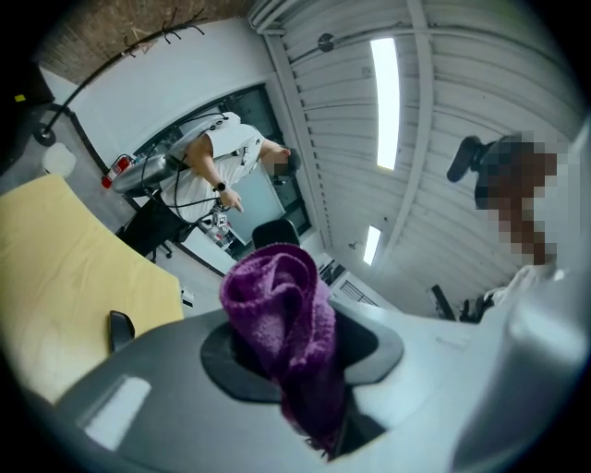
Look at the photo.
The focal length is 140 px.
<question>Would you say the surface at (232, 213) sits under 3 m away from the camera? (Y/N)</question>
<answer>Y</answer>
<question>Would you say the surface at (254, 204) sits under 2 m away from the camera? (Y/N)</question>
<answer>N</answer>
<question>Would you say the surface at (391, 288) sits under 1.7 m away from the camera? (Y/N)</question>
<answer>N</answer>
<question>Would you say the surface at (367, 257) sits under 1 m away from the camera? (Y/N)</question>
<answer>N</answer>
<question>Would you say the surface at (346, 123) sits under 3 m away from the camera? (Y/N)</question>
<answer>Y</answer>
<question>Would you say the surface at (274, 191) sits under 7 m away from the camera? (Y/N)</question>
<answer>Y</answer>
